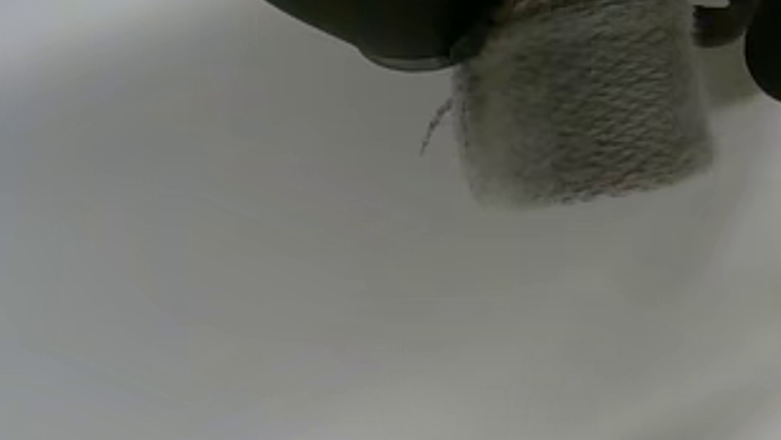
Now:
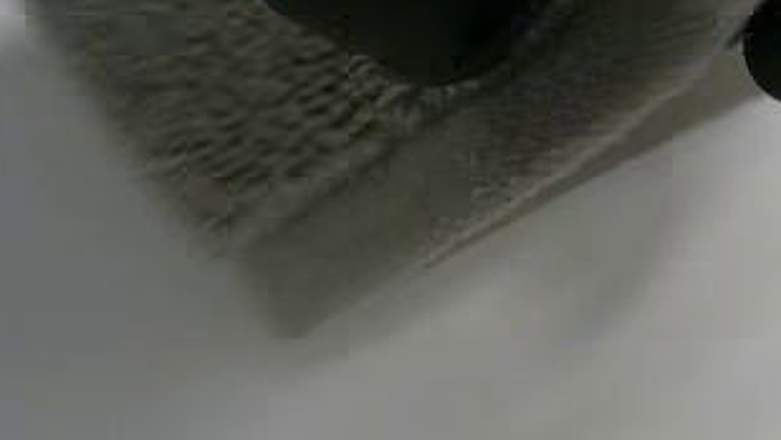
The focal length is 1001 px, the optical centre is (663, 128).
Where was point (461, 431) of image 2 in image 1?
out of view
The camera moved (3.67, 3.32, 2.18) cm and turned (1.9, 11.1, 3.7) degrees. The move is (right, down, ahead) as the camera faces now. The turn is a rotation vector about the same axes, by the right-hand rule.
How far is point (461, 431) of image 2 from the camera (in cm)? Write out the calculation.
Match in image 1: out of view, so can't triangulate
Depth by eye ≈ 21.2 cm
